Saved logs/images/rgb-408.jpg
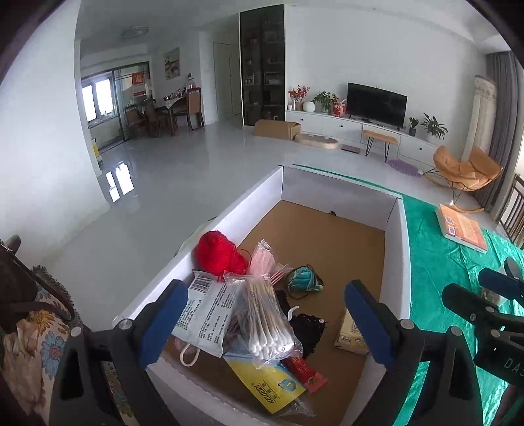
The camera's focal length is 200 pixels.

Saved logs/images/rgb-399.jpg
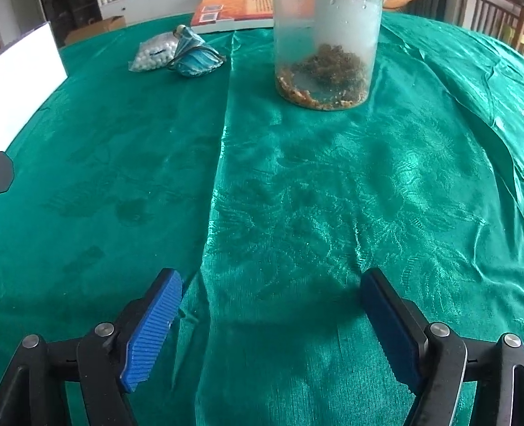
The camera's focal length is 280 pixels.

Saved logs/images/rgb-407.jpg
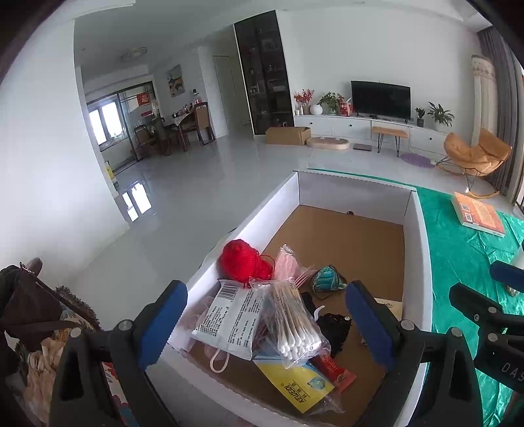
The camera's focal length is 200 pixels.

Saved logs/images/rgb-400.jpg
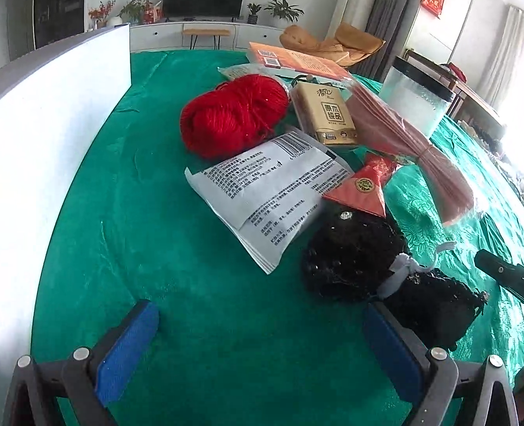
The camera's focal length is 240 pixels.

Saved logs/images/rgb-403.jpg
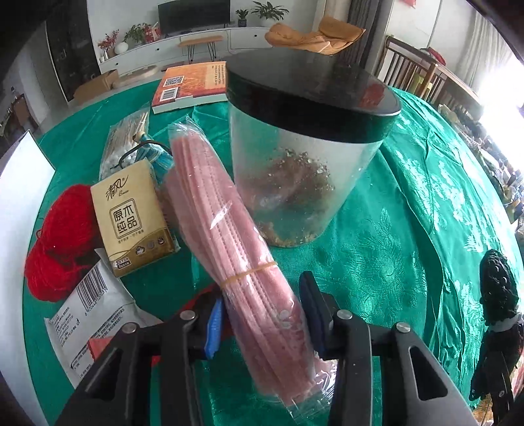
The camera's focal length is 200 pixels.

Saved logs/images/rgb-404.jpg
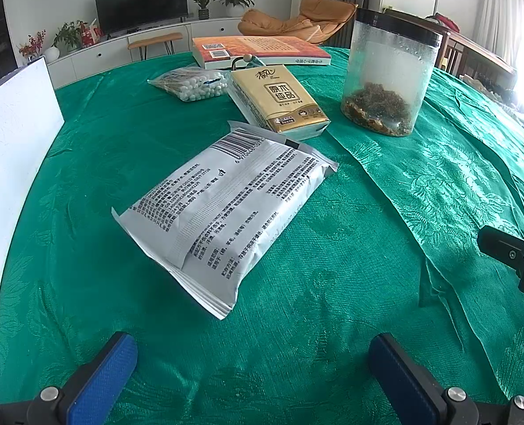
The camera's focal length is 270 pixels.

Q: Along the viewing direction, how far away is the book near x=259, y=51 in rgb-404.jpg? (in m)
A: 0.375 metres, roughly.
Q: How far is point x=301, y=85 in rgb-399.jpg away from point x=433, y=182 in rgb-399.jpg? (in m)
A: Roughly 0.119 metres.
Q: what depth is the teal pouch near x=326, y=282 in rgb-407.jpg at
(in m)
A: I'd say 0.316 metres.
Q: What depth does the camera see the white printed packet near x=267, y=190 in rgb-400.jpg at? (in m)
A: Around 0.154 metres.
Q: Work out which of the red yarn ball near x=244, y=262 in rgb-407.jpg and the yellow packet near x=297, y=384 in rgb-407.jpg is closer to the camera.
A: The yellow packet is the nearer one.
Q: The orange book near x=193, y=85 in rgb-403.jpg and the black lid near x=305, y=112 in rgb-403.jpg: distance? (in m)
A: Straight line: 0.282 metres.
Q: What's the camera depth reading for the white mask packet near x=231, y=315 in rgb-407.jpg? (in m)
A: I'd say 0.250 metres.
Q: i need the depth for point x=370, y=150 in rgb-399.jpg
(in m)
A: Somewhere near 0.172 metres.
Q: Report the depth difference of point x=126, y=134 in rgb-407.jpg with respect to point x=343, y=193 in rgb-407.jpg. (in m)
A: It's 3.196 metres farther away.
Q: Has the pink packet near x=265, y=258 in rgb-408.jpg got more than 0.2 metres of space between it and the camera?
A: yes
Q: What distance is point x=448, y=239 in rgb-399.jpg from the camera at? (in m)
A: 0.128 metres.
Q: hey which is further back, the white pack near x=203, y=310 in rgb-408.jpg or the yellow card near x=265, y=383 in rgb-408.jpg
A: That's the white pack.
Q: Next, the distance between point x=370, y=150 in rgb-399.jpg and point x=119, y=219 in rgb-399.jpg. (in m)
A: Around 0.164 metres.
